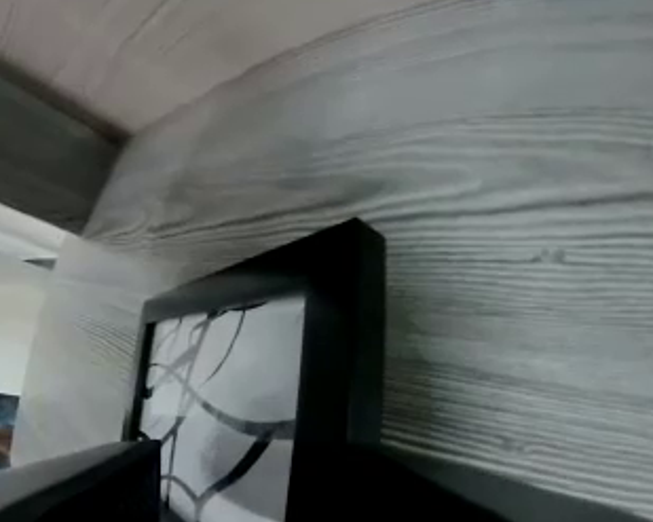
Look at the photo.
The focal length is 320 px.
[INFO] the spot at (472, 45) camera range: 14 centimeters.
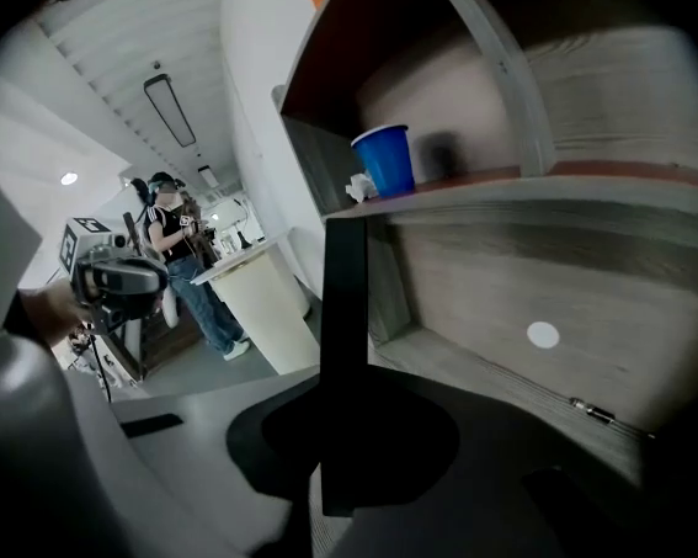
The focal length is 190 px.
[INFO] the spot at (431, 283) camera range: 36 centimeters.
